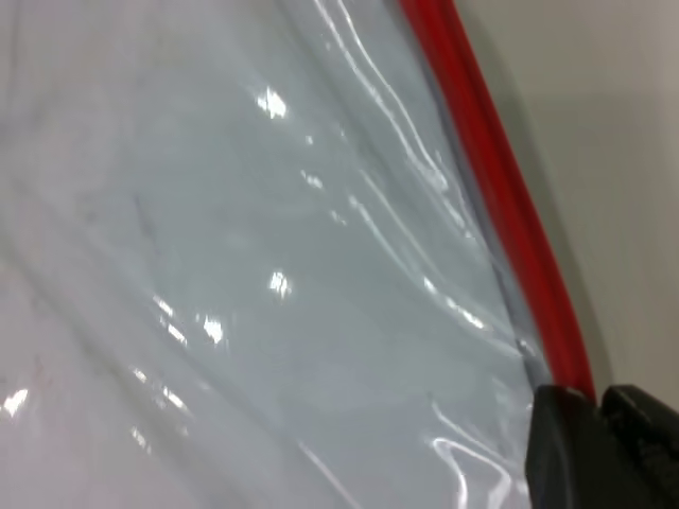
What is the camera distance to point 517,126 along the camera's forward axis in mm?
166

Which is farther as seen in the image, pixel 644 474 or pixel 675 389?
pixel 675 389

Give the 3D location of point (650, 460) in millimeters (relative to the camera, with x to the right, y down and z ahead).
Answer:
(48, 31, 99)

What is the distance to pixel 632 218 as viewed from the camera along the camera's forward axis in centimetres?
14.8

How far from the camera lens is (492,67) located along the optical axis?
174 millimetres

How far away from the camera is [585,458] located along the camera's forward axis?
101mm

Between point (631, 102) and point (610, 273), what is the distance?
0.043 meters

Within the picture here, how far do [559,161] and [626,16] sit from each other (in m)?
0.042

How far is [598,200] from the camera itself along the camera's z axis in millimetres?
152

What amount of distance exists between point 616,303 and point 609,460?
56 mm

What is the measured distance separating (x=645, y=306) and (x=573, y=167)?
37 mm

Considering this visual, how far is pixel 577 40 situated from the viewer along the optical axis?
0.167 meters

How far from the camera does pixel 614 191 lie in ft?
0.497

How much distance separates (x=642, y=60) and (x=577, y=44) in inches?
0.65

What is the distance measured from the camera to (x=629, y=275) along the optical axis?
0.145 metres

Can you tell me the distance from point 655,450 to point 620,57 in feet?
0.334

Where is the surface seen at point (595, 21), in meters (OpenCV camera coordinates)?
(0.067, -0.061, 0.166)

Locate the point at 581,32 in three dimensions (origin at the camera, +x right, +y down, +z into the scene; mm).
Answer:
(64, -58, 167)

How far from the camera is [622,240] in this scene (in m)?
0.148

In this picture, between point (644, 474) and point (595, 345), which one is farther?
point (595, 345)
